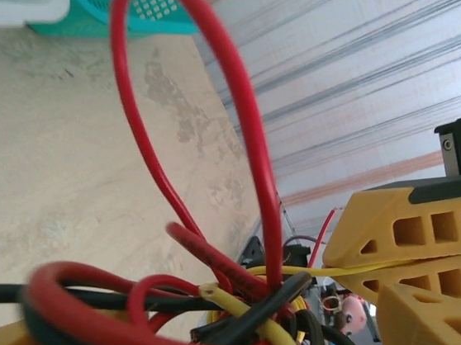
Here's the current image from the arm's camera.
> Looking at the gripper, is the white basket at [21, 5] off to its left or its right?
left
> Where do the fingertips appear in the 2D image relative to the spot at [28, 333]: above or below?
above
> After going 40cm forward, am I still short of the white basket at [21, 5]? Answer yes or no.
no
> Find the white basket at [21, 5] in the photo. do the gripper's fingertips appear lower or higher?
lower
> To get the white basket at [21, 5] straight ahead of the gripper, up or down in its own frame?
up
